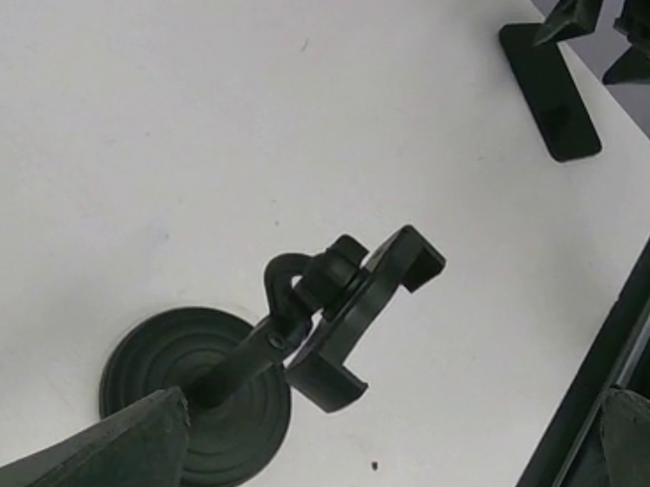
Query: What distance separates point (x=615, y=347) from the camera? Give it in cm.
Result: That's 59.4 centimetres.
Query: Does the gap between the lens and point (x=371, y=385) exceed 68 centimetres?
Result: no
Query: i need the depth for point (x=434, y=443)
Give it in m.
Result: 0.474 metres or so.
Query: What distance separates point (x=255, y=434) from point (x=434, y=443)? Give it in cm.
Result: Best guess: 13.6 centimetres.
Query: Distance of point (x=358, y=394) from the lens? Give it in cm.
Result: It's 23.0 centimetres away.
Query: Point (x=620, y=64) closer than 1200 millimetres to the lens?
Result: yes
